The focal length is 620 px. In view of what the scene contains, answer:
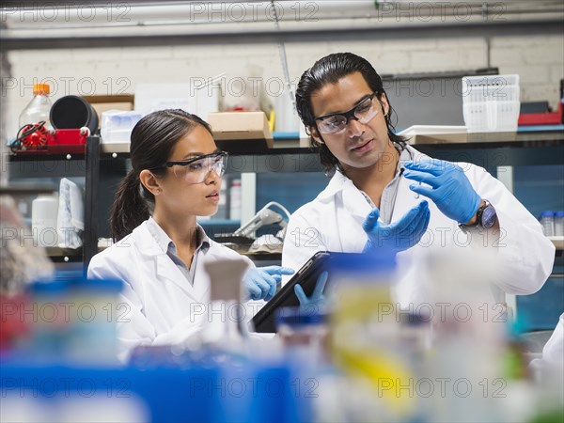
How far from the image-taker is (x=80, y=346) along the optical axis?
0.47 metres

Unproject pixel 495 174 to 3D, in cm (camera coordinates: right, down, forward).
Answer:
(98, -17, 284)

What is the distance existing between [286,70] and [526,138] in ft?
6.19

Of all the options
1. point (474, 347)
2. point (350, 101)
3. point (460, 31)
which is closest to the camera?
point (474, 347)

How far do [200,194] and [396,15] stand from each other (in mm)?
2970

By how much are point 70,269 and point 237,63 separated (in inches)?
82.4

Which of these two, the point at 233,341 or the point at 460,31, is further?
the point at 460,31

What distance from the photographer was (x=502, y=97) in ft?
8.34

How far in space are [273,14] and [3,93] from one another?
141 inches

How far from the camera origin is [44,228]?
8.92 ft

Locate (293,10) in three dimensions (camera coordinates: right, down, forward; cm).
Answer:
(7, -125, 386)

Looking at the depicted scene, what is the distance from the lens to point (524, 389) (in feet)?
1.47

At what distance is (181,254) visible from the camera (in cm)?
172

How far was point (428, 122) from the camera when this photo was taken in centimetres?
330

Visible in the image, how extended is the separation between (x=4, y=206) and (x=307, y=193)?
3.15 metres

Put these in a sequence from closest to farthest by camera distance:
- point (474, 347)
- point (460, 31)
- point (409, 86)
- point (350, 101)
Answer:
point (474, 347)
point (350, 101)
point (409, 86)
point (460, 31)

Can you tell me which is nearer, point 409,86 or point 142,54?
point 409,86

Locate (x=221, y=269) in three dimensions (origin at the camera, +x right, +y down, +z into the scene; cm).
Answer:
(-5, 5, 50)

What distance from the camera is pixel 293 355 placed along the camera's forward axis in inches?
18.1

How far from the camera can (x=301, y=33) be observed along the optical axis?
417 cm

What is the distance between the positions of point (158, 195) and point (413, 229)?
707 millimetres

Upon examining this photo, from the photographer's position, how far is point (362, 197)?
5.83ft

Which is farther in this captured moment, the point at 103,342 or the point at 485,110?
the point at 485,110
